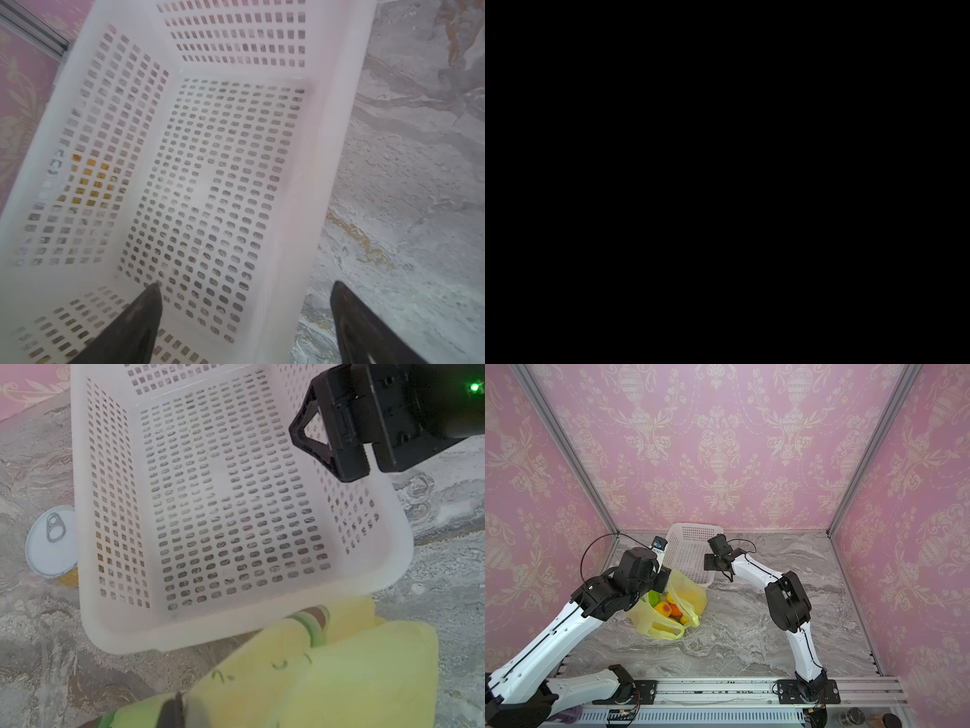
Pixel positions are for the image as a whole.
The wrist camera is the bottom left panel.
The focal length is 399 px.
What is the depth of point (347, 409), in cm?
24.2
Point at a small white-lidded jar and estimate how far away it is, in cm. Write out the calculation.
Location: (53, 542)
Edge pixels: (49, 509), (52, 579)
Span in pixels = sqrt((52 - 49)**2 + (579 - 509)**2) = 70 px
Physical span ~ 7.2 cm
Depth = focal length * physical span / span in pixels = 399 * 7.2 / 70 = 41.0 cm
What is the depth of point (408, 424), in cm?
23.1
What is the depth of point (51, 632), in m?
0.45
